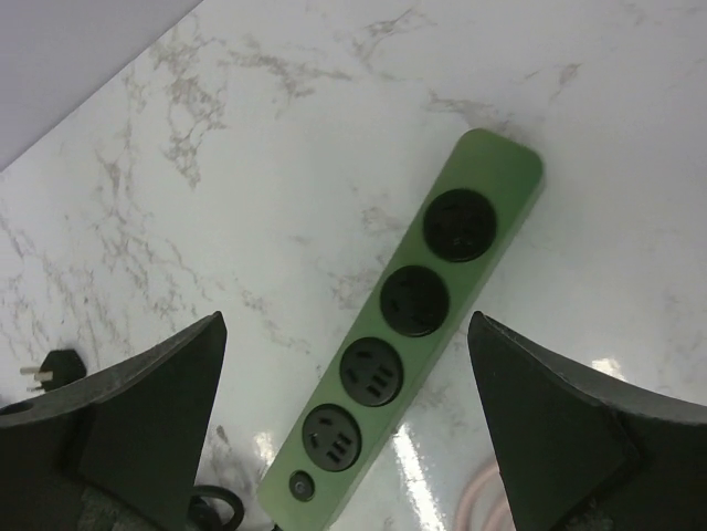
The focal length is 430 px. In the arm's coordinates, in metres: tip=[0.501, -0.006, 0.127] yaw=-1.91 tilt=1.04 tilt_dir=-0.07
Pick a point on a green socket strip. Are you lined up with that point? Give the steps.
Green socket strip: pixel (482, 196)
Going straight down, the gripper lands at: (413, 322)
Gap right in the picture: about 0.038 m
Gap up in the picture: about 0.062 m
Picture right, in the arm's axes = (cos(yaw), sin(yaw)) = (cos(-1.91), sin(-1.91)) = (-0.333, -0.943)
Picture up, in the arm's axes = (-sin(yaw), cos(yaw)) = (0.943, -0.333)
Move = gap right * picture right + gap up * picture up = 0.038 * (-0.333, -0.943) + 0.062 * (0.943, -0.333) = (0.046, -0.056) m
Target = tip + move = (0.501, -0.006) + (0.046, -0.056) = (0.547, -0.062) m
Length of the move = sqrt(0.046^2 + (-0.056)^2) = 0.072 m
Lined up (within 0.02 m)? 0.072 >= 0.02, so no
